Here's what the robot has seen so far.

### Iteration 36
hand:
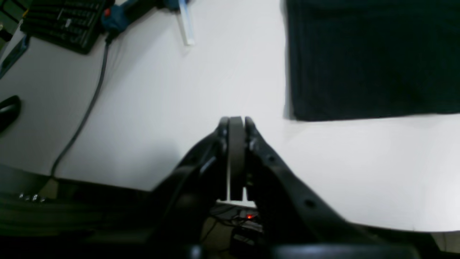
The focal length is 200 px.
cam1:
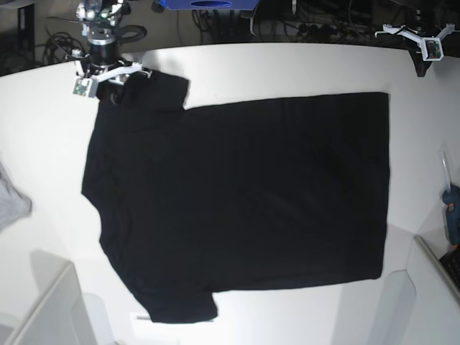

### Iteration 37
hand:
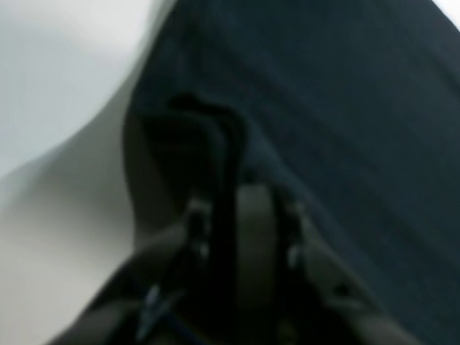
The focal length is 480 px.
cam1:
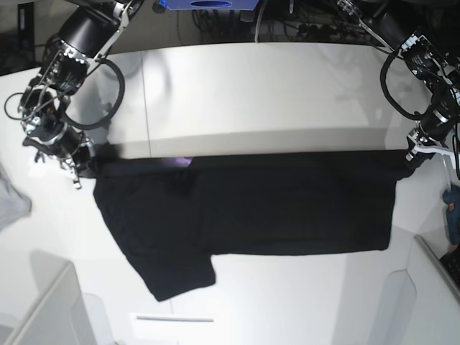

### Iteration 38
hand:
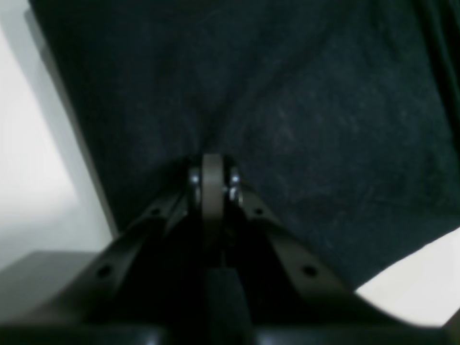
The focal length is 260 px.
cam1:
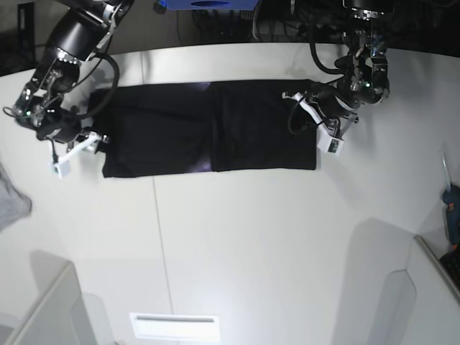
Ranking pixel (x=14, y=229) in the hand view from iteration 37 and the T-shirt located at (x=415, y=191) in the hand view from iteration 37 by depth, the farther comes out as the T-shirt located at (x=415, y=191) in the hand view from iteration 37.
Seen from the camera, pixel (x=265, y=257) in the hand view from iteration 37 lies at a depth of 3.9 inches.
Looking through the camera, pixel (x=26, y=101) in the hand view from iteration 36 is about 19.2 inches away.
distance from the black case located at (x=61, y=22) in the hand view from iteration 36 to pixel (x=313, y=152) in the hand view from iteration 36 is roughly 23.9 inches
